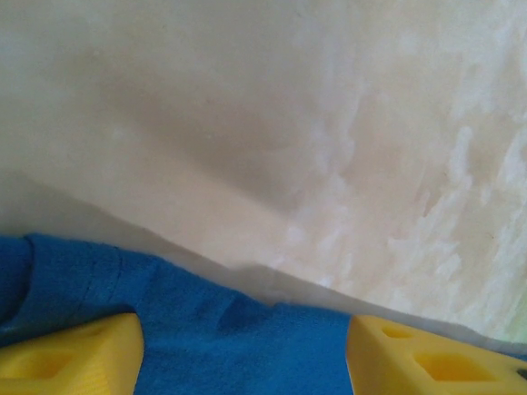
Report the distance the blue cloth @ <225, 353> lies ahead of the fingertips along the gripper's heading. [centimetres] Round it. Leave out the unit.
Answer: 1
